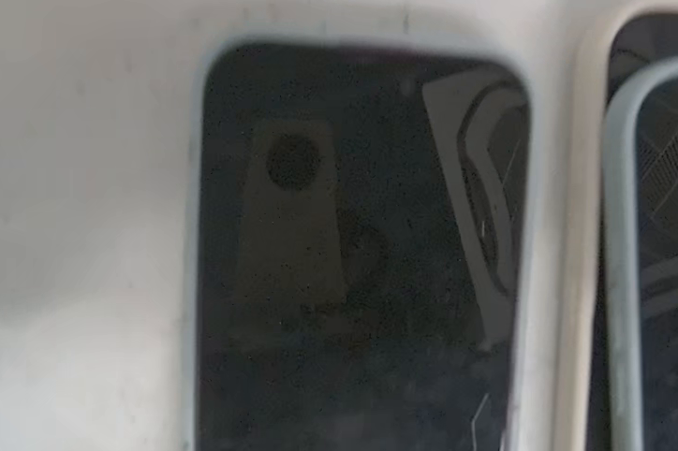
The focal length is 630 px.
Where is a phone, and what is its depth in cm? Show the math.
Position in the image: (360, 211)
Endpoints: (195, 384), (510, 397)
Apparent size = √((510 - 195)² + (397 - 384)²) = 315 px
Actual size ≈ 7.0 cm
Depth = focal length · actual size / apparent size = 630 · 7.0 / 315 = 14.0 cm
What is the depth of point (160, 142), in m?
0.130
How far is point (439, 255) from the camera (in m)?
0.137
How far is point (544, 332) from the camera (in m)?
0.146
